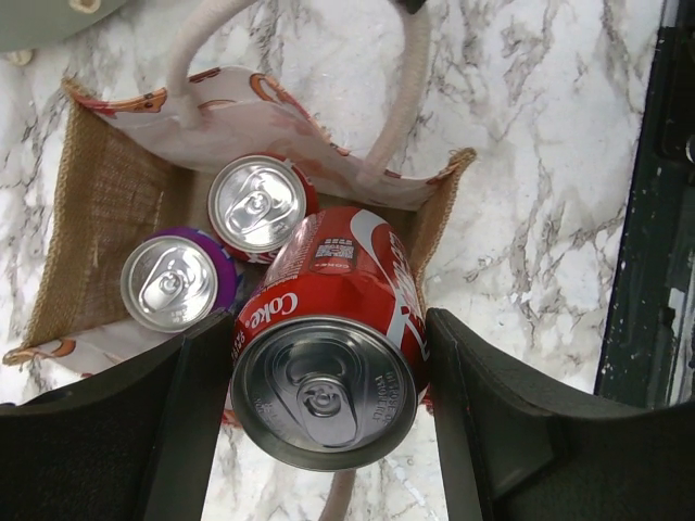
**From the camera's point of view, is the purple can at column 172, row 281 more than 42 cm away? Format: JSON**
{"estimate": false}

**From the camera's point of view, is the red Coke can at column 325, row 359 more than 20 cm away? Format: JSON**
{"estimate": false}

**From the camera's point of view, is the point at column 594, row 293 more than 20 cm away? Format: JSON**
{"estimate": true}

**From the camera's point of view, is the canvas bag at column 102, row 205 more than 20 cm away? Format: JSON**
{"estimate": true}

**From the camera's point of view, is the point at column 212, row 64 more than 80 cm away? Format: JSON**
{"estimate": false}

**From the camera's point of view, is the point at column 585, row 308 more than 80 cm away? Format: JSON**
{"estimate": false}

